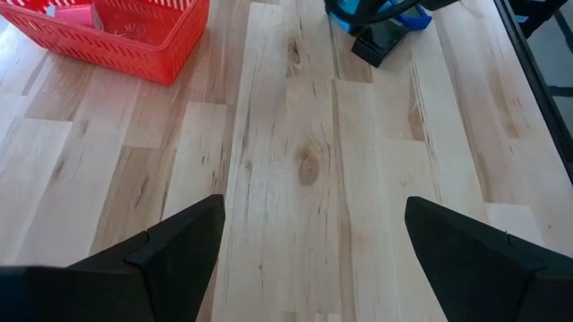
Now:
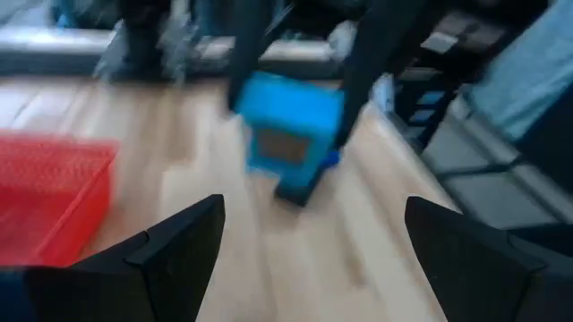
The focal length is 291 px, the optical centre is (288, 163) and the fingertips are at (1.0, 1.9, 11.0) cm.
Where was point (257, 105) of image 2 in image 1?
out of view
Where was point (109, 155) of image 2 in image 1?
out of view
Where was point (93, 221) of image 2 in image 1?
[194, 36]
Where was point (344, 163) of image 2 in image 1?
[429, 30]
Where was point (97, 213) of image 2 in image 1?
[196, 31]
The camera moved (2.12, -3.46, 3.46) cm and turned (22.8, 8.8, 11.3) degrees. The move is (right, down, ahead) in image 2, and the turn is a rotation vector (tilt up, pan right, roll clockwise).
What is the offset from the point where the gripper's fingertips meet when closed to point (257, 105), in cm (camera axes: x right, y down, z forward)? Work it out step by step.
Match in image 1: out of view, so can't triangulate
Depth by eye ≈ 9.8 cm
Right of the camera = (x - centre x) × depth / focal length = (257 - 288) × 9.8 / 291 = -1.0 cm
Down from the camera = (y - centre y) × depth / focal length = (105 - 163) × 9.8 / 291 = -2.0 cm
From the fingertips = (right, down, depth) - fingertips = (-1.0, -2.0, 9.8) - (1.0, 1.9, 11.0) = (-2.0, -3.9, -1.2) cm
Between the fingers? no
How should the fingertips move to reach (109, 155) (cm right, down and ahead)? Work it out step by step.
Match in image 1: out of view, so can't triangulate
Depth by eye ≈ 24.4 cm
Right of the camera ≈ -15.2 cm
Down from the camera ≈ -0.7 cm
From the fingertips = (right, down, depth) - fingertips = (-15.2, -0.7, 24.4) - (1.0, 1.9, 11.0) = (-16.2, -2.6, 13.4) cm
Between the fingers? no
